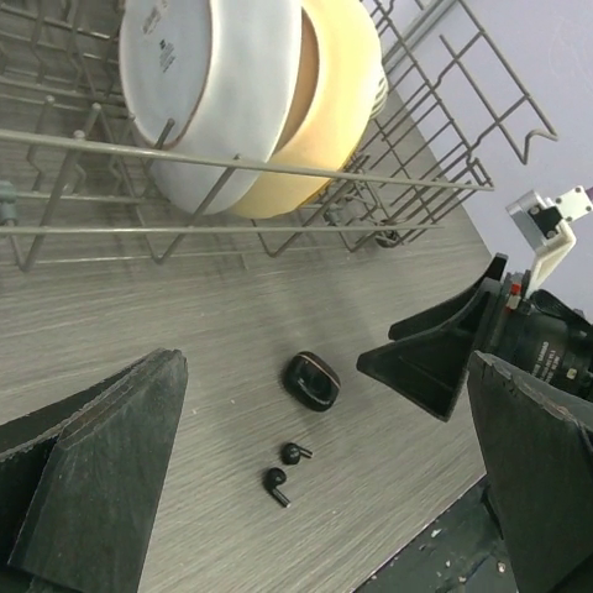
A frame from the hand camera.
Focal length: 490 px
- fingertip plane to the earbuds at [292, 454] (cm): 7
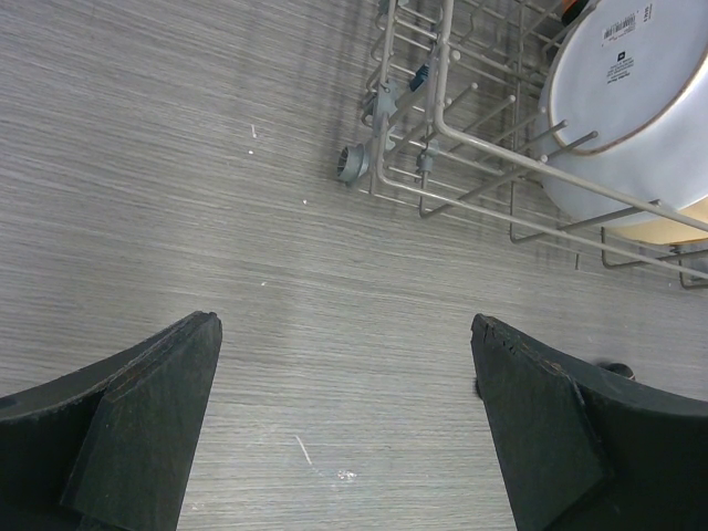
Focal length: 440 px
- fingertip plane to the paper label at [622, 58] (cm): 21
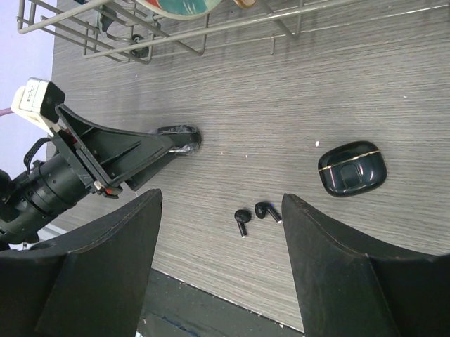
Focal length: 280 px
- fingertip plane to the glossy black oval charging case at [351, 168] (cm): 7
